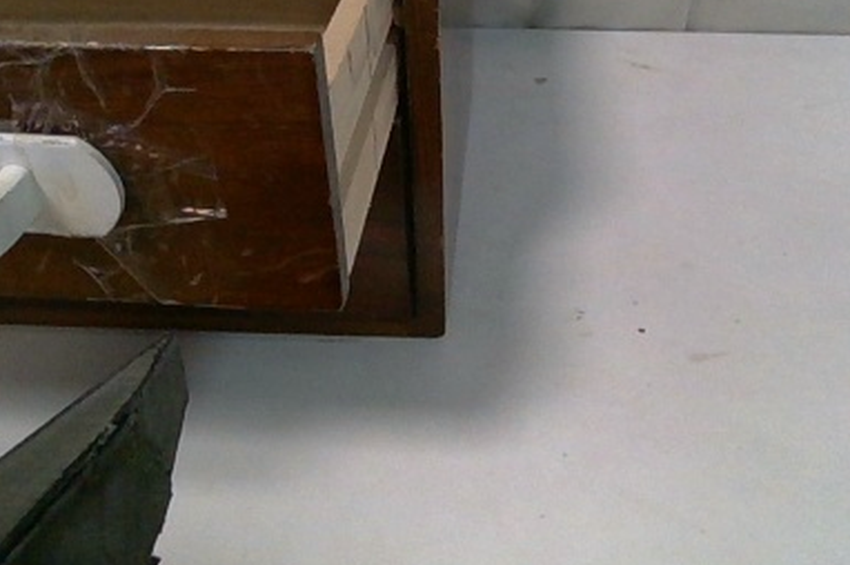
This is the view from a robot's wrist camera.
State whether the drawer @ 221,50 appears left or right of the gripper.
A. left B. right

A. left

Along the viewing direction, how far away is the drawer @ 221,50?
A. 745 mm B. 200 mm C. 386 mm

B. 200 mm

